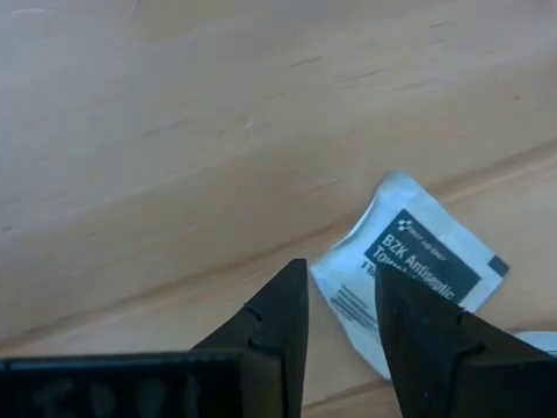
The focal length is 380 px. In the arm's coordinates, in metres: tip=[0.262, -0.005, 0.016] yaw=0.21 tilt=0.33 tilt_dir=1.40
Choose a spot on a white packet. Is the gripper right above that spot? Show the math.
White packet: at (407, 236)
Where the gripper would land: (336, 267)
Error right in the image ≈ 0.024 m
Error up in the image ≈ 0.010 m
Image right, in the arm's axes = (cos(yaw), sin(yaw)) = (cos(0.21), sin(0.21)) = (0.978, 0.208)
Image up, in the arm's axes = (-sin(yaw), cos(yaw)) = (-0.208, 0.978)
Move = error right × image right + error up × image up = 0.024 × (0.978, 0.208) + 0.010 × (-0.208, 0.978) = (0.021, 0.015) m
New position = tip + move = (0.262, -0.005) + (0.021, 0.015) = (0.283, 0.010) m
Distance to move = √(0.021² + 0.015²) = 0.026 m
Lined up (within 0.02 m)? 0.026 ≥ 0.02, so no
